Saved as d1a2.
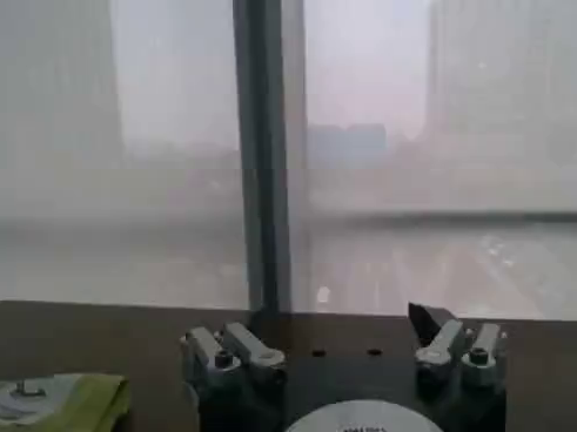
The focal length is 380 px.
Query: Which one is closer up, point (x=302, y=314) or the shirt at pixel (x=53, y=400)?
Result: the shirt at pixel (x=53, y=400)
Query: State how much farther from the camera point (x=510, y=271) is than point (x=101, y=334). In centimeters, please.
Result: around 11.3 centimetres
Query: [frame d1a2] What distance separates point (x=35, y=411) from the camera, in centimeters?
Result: around 41.6 centimetres
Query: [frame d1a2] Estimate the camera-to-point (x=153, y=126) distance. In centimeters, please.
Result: around 86.4 centimetres
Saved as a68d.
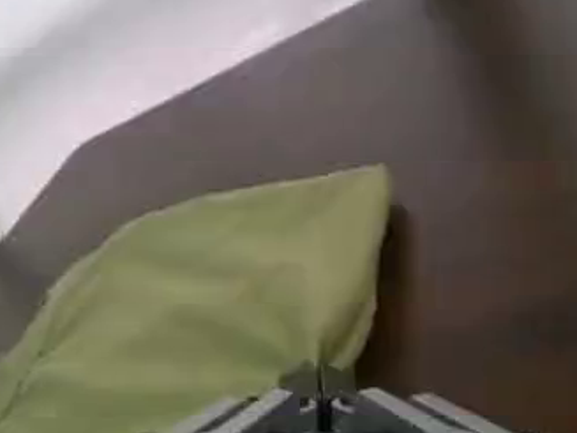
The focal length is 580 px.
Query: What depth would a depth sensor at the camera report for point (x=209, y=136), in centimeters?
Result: around 61.0 centimetres
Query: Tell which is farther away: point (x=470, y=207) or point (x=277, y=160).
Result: point (x=277, y=160)
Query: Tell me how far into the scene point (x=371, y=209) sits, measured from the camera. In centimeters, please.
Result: around 30.9 centimetres
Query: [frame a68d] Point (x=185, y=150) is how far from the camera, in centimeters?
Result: around 62.2 centimetres
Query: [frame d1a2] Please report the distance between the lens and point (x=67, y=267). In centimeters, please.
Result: around 94.1 centimetres
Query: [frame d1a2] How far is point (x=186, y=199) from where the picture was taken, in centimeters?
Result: around 88.2 centimetres
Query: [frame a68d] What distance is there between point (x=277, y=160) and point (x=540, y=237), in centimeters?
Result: around 25.2 centimetres
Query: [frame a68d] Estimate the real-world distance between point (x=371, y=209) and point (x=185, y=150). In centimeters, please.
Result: around 35.5 centimetres
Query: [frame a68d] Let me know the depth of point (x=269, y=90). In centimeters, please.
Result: around 61.0 centimetres
